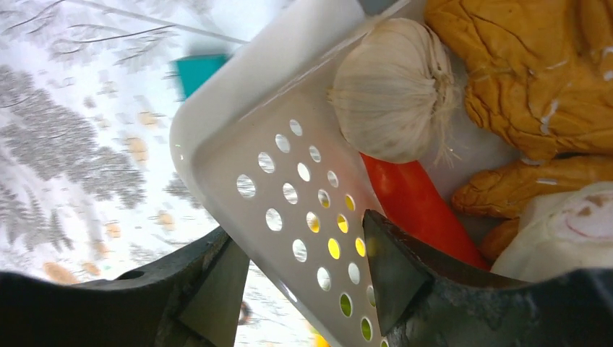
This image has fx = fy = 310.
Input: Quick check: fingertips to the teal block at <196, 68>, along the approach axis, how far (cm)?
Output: 5.5 centimeters.
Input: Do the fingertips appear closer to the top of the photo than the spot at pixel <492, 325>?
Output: Yes.
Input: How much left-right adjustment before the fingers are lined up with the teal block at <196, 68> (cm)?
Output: Left 5.3 centimeters.
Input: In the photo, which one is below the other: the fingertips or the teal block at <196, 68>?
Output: The fingertips.
